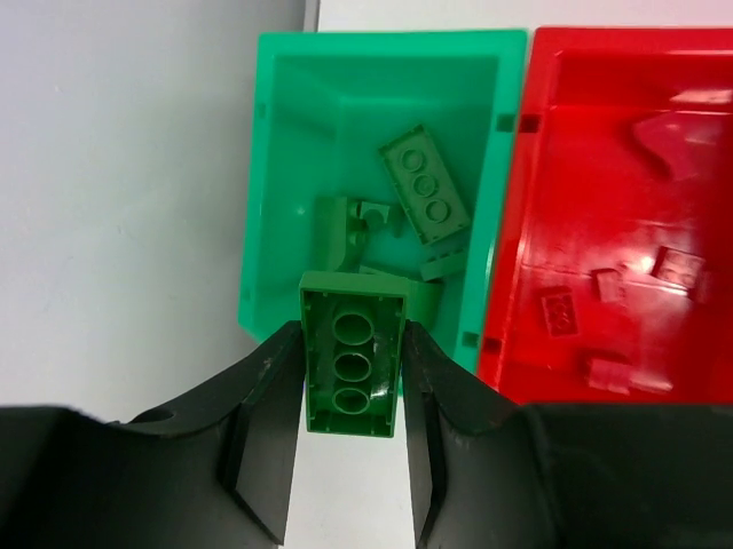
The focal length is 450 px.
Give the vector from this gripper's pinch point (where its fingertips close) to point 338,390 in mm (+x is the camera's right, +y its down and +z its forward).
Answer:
(-4, 19, -5)

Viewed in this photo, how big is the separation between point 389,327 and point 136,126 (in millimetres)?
214

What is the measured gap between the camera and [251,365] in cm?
10.3

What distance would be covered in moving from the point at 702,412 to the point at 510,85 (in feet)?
0.520

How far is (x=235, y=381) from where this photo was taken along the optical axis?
0.306ft

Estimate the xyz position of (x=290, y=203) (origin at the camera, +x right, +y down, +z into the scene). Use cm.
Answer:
(-4.0, -4.0, 22.8)

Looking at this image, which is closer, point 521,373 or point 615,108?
point 615,108

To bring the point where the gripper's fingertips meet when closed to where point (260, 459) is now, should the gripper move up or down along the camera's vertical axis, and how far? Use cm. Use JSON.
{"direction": "down", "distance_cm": 2.0}

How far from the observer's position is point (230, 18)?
30.3 cm

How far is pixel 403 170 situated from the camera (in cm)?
24.8

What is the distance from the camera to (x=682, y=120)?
0.202 m

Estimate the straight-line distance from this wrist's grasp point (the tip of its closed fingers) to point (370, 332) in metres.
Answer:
0.020

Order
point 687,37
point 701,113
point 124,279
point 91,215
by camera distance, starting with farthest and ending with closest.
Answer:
point 124,279 → point 91,215 → point 701,113 → point 687,37

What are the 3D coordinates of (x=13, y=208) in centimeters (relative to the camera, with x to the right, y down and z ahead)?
(-16.6, -3.4, 20.6)

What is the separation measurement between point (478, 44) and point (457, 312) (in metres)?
0.134

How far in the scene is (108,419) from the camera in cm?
27.7

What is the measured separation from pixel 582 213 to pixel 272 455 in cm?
19.5

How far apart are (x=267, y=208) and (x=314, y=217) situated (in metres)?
0.044

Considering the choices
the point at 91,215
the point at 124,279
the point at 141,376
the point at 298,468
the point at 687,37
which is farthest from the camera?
the point at 298,468

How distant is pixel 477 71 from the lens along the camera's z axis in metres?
0.185

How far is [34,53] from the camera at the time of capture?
0.664 ft

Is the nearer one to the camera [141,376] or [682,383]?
[682,383]

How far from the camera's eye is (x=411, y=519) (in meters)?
0.299

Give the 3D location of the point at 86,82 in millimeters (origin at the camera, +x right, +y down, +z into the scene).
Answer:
(-145, -101, 226)

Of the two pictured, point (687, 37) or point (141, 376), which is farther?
point (141, 376)

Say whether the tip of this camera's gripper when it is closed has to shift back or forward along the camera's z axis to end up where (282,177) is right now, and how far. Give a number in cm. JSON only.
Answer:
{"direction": "forward", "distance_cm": 6.8}
